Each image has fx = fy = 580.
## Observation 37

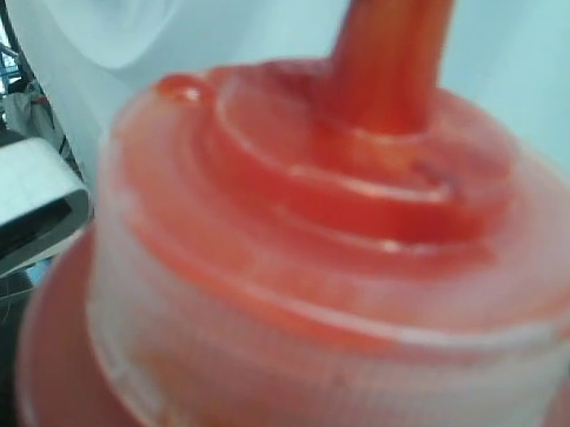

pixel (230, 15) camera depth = 72.8 cm
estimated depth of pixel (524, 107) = 52.0 cm
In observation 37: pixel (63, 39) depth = 105.8 cm
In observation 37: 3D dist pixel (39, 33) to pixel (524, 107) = 95.0 cm
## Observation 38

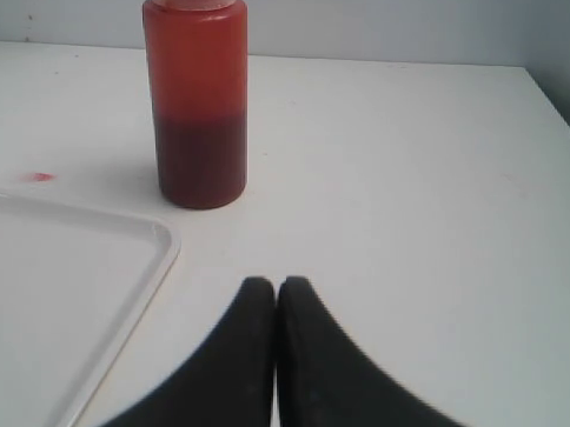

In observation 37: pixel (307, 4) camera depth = 63.4 cm
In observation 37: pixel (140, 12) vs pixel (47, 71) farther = pixel (47, 71)
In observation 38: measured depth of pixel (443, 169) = 51.4 cm
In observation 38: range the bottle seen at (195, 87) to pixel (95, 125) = 20.5 cm
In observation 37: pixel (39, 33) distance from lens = 111.7 cm
